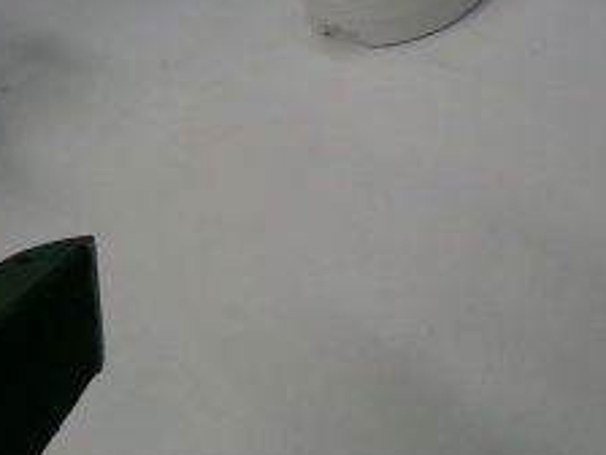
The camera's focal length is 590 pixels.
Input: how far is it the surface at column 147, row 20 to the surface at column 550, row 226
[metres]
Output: About 0.290 meters.
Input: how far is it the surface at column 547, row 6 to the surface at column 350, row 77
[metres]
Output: About 0.093 meters.
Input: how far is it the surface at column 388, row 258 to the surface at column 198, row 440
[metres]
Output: About 0.089 meters.
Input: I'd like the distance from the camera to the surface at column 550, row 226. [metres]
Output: 0.195 meters from the camera.
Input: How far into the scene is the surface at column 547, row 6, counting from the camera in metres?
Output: The depth is 0.255 meters.
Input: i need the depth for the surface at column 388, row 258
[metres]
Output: Around 0.211 meters.
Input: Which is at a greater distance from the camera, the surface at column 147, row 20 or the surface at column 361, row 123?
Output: The farther one is the surface at column 147, row 20.
